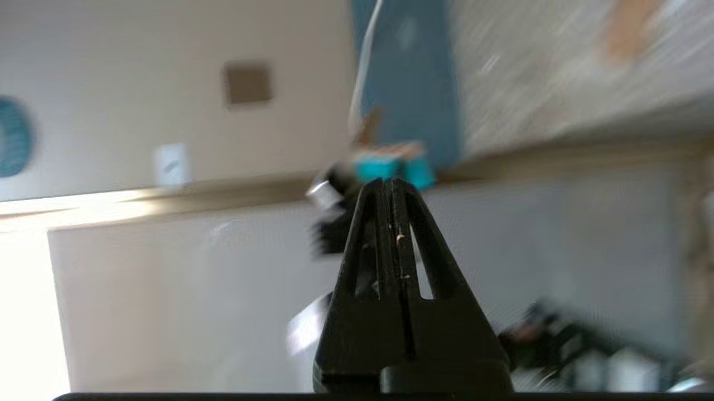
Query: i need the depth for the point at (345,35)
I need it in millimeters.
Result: Estimated at 781 mm.
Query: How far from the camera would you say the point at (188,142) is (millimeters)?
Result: It's roughly 761 mm from the lens.
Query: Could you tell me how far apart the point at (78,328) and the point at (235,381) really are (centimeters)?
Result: I get 35.1 cm.
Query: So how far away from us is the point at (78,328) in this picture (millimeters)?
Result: It's about 764 mm away.
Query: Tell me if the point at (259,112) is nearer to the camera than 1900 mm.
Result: yes
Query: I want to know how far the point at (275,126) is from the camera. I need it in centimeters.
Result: 78.1 cm from the camera.
